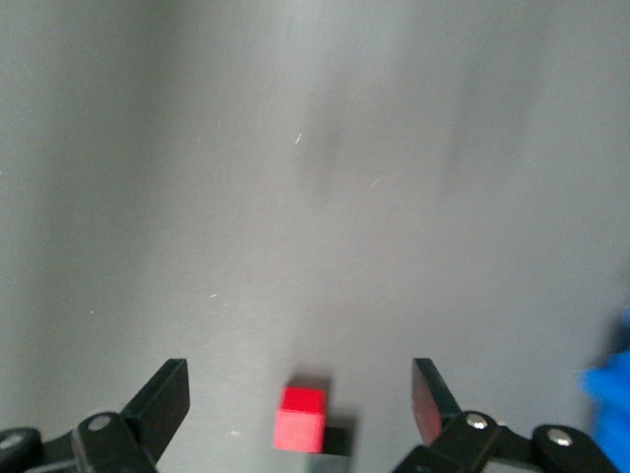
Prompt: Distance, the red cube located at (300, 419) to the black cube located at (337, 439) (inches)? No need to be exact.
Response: 2

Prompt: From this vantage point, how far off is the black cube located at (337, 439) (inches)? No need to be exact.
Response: 13

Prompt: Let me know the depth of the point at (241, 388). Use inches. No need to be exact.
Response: 13

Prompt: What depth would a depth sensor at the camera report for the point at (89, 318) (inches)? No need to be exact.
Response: 13

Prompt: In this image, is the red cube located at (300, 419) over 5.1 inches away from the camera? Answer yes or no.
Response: Yes

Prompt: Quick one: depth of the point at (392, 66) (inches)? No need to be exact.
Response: 12

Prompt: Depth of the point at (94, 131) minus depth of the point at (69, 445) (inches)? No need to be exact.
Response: 8

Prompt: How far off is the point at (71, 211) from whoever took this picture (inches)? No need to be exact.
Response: 12

